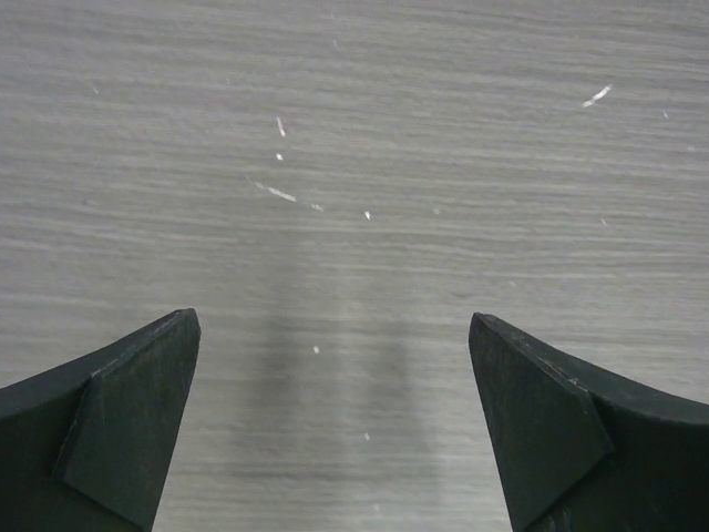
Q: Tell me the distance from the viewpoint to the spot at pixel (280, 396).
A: About 8.5 in from the camera.
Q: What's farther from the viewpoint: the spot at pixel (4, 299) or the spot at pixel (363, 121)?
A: The spot at pixel (363, 121) lies farther out.
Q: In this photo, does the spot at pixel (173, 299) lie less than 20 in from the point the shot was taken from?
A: yes
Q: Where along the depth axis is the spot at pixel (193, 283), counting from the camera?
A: Maybe 8.9 in.
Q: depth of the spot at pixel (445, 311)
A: Estimated at 9.3 in.
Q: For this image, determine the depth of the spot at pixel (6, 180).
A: Around 9.1 in.
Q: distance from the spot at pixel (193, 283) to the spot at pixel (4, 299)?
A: 3.4 in
